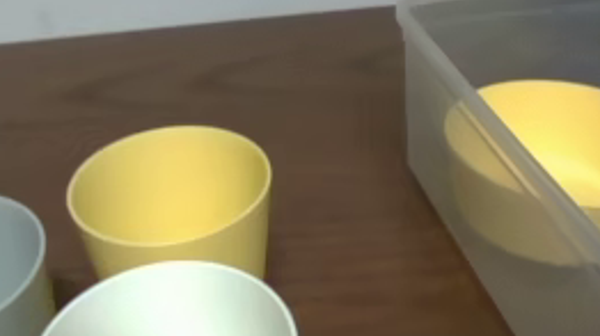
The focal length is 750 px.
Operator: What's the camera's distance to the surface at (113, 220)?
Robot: I'd say 299 mm.
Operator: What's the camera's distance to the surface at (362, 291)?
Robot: I'd say 349 mm.
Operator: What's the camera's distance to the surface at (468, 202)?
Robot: I'd say 329 mm.
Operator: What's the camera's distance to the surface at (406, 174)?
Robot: I'd say 425 mm.
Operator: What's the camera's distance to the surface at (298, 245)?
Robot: I'd say 377 mm.
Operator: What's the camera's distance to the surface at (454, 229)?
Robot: I'd say 363 mm.
